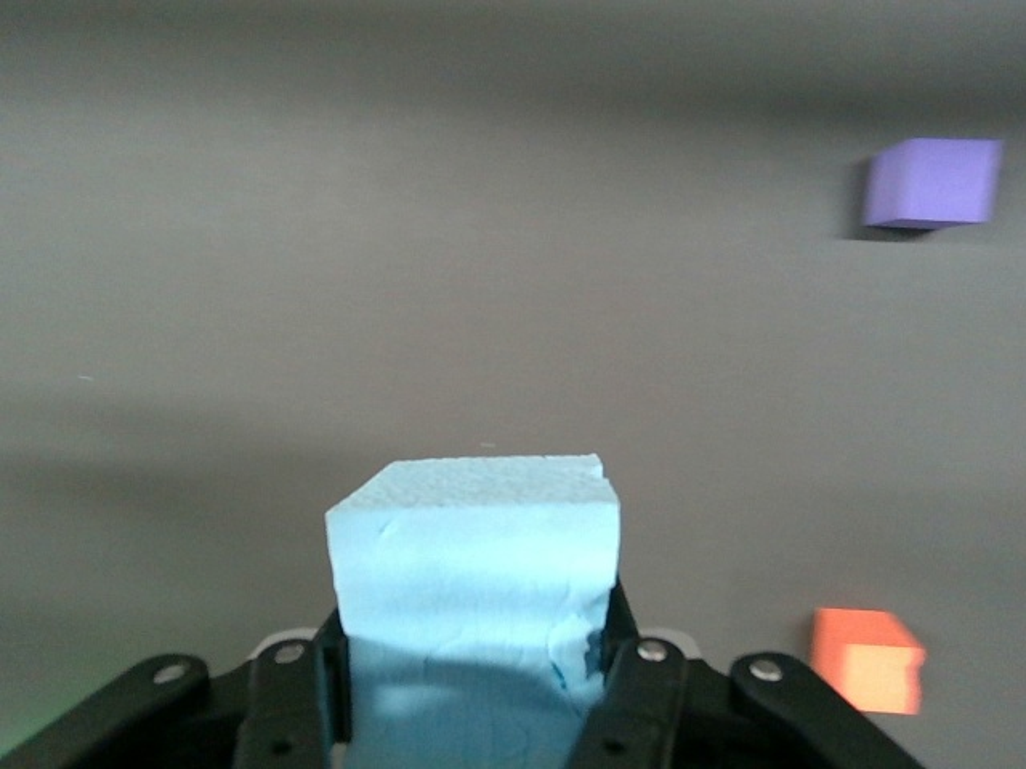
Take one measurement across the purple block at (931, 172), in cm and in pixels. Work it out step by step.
Physical size ≈ 6.7 cm
Endpoints: (931, 138), (931, 228)
Size in the image = 228 − 138 = 90 px
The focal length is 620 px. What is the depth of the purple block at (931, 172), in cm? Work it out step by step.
Distance from the camera = focal length × physical size / size in the image = 620 × 6.7 / 90 = 46.2 cm
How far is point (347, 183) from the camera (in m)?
0.578
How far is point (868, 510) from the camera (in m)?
0.570
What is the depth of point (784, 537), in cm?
58.2
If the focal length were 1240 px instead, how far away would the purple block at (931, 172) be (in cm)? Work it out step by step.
Distance from the camera = focal length × physical size / size in the image = 1240 × 6.7 / 90 = 92.3 cm
